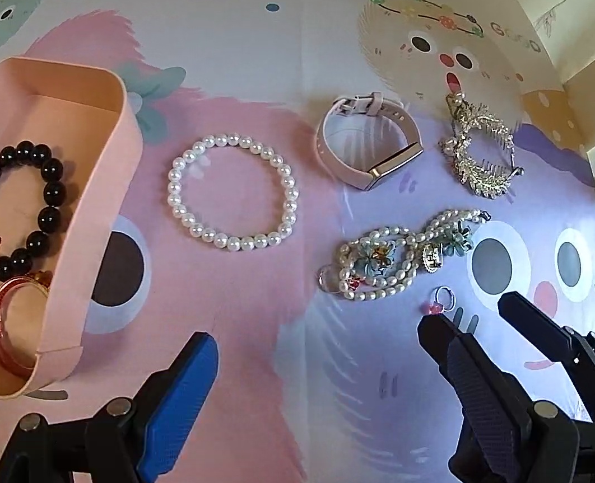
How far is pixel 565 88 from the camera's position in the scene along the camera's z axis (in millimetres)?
286

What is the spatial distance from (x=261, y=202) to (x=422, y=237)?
9.9 cm

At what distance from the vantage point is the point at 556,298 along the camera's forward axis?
8.82 inches

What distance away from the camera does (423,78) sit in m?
0.240

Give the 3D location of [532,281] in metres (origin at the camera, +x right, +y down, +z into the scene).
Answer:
(0.181, 0.031, 0.222)

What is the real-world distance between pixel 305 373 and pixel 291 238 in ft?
0.249

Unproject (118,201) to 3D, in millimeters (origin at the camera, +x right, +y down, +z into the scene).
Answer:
(-101, -22, 175)

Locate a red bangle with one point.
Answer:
[14, 322]

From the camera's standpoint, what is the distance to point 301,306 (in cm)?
18.9

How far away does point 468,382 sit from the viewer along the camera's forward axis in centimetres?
9.2

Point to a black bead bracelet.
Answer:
[14,205]

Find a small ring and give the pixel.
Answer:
(437, 301)

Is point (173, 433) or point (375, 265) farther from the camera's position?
point (375, 265)

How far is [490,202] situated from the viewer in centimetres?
22.7

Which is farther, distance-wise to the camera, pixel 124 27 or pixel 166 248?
pixel 124 27

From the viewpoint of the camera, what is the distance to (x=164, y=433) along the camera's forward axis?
7.6cm

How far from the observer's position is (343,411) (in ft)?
0.591

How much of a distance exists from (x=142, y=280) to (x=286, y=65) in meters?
0.168

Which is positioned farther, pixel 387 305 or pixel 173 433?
pixel 387 305

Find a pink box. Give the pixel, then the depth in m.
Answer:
(98, 214), 0.155 m

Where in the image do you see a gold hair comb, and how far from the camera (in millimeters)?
(479,150), 235 millimeters

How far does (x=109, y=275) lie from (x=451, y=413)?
0.746ft

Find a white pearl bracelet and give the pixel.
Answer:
(232, 193)
